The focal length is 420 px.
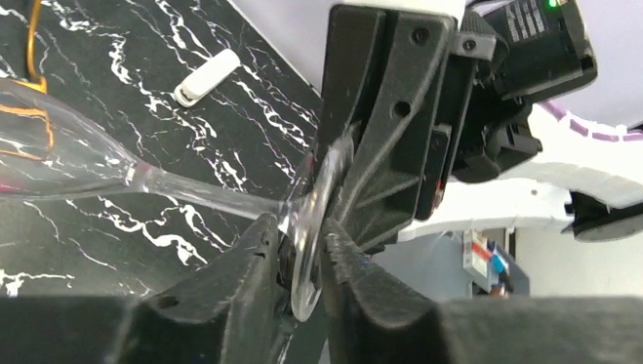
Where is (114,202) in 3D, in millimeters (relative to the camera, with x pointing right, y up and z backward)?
(-216, -21, -430)

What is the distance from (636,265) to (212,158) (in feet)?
8.37

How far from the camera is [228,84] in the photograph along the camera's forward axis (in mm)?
596

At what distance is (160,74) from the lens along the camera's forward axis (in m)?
0.52

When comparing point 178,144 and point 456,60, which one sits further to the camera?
point 178,144

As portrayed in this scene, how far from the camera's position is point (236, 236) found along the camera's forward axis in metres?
0.12

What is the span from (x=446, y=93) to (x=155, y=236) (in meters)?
0.36

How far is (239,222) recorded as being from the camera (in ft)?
1.75

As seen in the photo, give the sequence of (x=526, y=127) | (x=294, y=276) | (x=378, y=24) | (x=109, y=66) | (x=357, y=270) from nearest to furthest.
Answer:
(x=357, y=270)
(x=294, y=276)
(x=378, y=24)
(x=526, y=127)
(x=109, y=66)

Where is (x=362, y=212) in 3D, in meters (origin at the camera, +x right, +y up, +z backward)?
(0.018, -0.013, -0.190)

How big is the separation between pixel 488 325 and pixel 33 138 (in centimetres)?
18.7

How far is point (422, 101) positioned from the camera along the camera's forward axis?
0.638 ft

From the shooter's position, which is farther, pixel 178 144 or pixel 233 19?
pixel 233 19

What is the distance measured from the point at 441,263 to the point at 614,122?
0.38 m

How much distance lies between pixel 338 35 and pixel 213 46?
1.495 feet

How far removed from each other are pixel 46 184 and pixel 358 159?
0.429 feet

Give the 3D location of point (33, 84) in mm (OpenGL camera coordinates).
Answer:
(-290, 98, -407)

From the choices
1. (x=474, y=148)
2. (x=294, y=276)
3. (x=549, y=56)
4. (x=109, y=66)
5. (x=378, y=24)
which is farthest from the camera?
(x=109, y=66)

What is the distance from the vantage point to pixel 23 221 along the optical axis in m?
0.37

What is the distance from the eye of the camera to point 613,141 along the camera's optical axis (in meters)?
0.39

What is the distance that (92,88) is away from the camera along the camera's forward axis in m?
0.45

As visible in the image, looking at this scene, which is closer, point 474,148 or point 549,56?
point 549,56

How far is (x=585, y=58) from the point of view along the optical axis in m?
0.24
